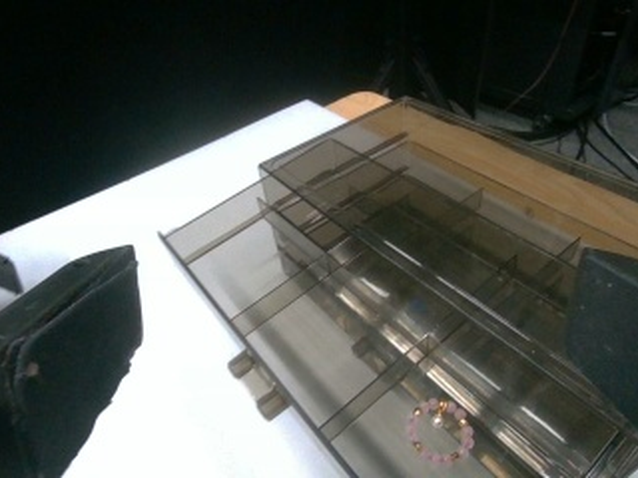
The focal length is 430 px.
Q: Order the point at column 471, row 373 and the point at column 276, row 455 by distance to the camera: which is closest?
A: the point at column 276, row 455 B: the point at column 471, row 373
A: B
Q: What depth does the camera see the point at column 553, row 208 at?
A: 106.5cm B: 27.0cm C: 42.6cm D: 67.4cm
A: B
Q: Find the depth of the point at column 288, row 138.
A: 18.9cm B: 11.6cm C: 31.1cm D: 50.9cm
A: D
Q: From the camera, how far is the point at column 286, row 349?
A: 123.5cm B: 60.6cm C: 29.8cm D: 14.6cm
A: C
